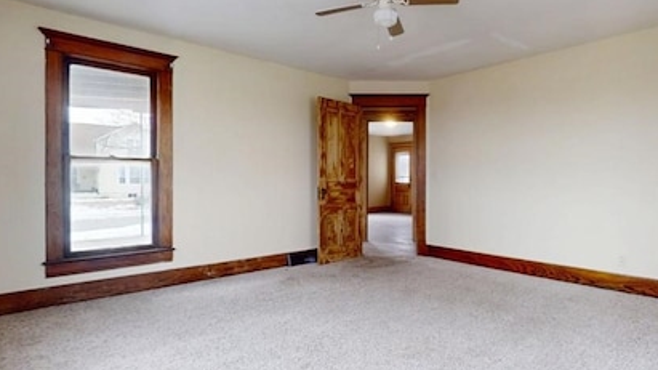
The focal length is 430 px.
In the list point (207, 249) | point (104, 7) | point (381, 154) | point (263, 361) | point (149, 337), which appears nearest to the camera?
point (263, 361)

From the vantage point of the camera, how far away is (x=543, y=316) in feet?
10.6

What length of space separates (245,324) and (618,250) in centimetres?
357

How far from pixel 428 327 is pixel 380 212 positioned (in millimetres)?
10044

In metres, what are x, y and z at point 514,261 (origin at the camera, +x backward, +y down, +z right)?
(-4.92, 0.93, 2.25)

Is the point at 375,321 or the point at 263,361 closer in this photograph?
the point at 263,361

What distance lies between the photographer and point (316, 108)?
598 cm

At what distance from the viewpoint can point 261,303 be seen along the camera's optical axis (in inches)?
156

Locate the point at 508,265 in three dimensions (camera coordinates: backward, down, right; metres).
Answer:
(-4.99, 0.98, 2.20)

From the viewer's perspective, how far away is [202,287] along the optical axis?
4643 millimetres

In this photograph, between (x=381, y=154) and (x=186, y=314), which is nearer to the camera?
(x=186, y=314)

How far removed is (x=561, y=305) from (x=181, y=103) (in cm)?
427

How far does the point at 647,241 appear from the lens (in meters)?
3.72

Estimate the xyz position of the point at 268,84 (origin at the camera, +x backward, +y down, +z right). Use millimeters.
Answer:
(-5552, -1261, -713)

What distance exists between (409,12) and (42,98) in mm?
3223

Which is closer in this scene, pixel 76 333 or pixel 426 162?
pixel 76 333

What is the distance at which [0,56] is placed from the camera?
3929mm

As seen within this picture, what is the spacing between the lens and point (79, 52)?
4.27m

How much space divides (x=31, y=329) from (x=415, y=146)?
183 inches

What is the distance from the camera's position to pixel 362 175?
6.23 metres

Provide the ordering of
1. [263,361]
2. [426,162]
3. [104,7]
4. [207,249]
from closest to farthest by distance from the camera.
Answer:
1. [263,361]
2. [104,7]
3. [207,249]
4. [426,162]

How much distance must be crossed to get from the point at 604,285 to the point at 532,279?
723 mm

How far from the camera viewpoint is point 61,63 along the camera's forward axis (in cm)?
419
